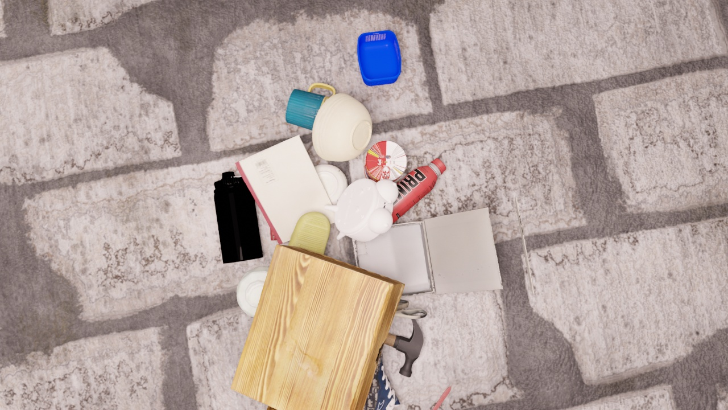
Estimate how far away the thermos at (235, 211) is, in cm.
114.1
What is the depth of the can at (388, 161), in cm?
114.0
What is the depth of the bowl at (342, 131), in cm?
112.1
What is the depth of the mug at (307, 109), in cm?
117.4
